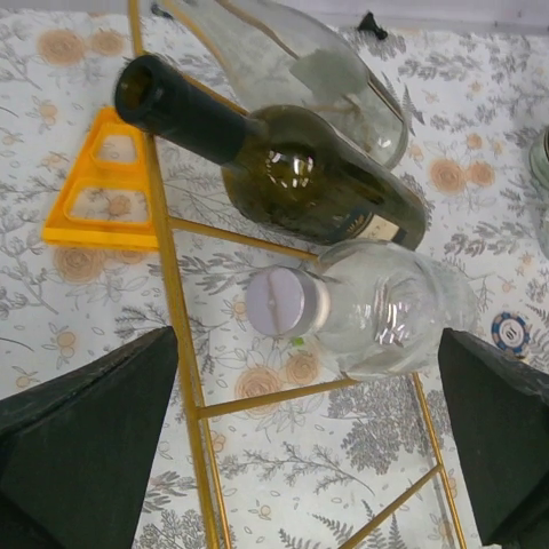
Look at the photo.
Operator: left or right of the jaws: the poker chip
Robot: That's right.
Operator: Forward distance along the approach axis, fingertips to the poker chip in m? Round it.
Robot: That'd be 0.19 metres.
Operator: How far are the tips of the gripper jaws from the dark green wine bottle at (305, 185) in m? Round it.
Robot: That's about 0.14 metres.
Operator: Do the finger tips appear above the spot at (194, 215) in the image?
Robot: No.
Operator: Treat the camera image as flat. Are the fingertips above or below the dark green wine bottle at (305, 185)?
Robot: In the camera image, the fingertips are below the dark green wine bottle at (305, 185).
